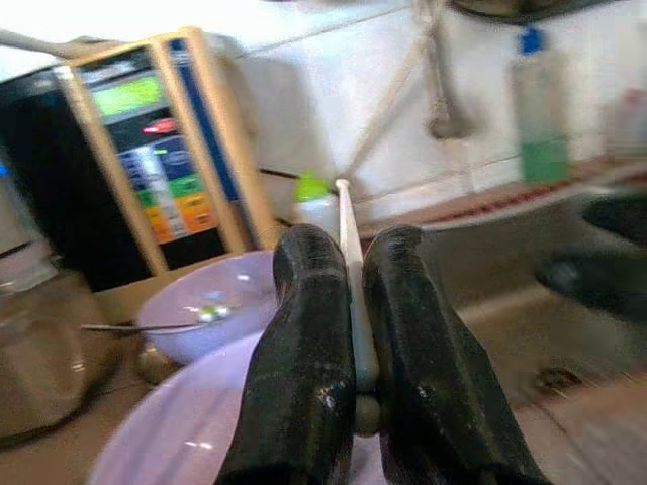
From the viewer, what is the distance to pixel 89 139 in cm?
39.3

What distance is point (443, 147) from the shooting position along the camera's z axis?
58.7 centimetres

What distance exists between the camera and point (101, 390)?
0.368 m

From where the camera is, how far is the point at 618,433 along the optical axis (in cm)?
19.6

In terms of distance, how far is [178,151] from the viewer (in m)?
0.402

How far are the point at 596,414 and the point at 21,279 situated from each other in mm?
398

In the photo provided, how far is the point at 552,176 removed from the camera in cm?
55.7

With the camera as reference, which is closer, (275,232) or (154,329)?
(154,329)

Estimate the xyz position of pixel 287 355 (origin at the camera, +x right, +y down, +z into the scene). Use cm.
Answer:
(-0.6, 1.7, 6.1)

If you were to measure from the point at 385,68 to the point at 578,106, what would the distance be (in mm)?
291

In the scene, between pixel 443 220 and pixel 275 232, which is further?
pixel 443 220

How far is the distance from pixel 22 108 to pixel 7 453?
0.991 feet

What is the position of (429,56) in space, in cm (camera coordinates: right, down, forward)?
(13.3, -24.4, 53.1)

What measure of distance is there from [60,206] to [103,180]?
54 millimetres

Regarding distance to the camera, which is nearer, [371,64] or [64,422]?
[64,422]

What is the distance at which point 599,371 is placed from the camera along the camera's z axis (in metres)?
0.440

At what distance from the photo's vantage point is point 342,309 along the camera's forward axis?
7.0cm

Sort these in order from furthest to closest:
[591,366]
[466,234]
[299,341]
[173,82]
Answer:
1. [466,234]
2. [591,366]
3. [173,82]
4. [299,341]

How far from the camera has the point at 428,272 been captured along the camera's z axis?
7.7cm

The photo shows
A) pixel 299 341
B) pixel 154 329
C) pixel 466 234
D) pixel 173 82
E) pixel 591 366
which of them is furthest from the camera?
pixel 466 234

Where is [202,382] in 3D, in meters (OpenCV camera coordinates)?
(-0.074, 0.083, 0.241)

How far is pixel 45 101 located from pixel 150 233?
0.503ft

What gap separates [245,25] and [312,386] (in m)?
0.565
